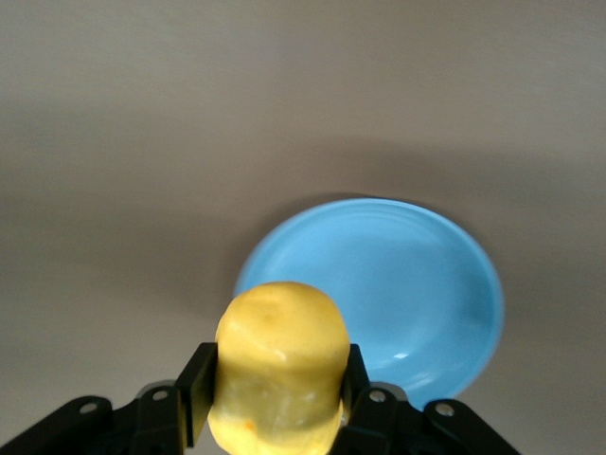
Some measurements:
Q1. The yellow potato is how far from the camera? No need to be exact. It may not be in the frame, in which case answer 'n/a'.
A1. 13 cm.

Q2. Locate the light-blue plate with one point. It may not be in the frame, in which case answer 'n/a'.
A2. x=406, y=285

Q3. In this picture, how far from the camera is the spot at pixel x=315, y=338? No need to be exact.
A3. 14 cm.

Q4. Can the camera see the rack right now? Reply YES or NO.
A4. NO.

